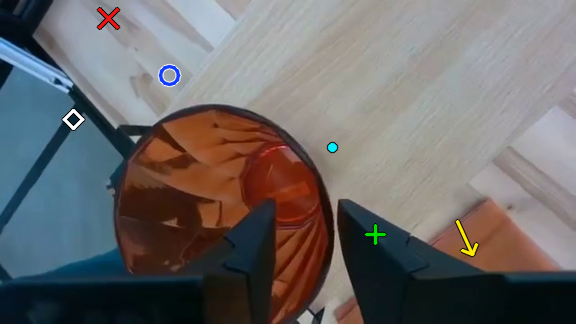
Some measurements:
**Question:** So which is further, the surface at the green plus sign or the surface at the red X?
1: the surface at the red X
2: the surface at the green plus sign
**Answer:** 1

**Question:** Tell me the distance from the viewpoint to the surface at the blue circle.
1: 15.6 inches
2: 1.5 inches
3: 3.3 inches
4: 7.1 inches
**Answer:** 1

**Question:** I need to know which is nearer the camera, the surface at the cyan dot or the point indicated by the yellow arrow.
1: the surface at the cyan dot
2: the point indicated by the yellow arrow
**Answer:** 1

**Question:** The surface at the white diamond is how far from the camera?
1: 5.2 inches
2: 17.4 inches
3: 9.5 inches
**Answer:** 2

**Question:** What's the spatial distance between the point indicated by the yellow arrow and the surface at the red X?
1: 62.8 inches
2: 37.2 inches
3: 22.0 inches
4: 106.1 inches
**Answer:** 3

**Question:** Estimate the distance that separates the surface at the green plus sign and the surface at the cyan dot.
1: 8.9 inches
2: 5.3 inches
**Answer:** 2

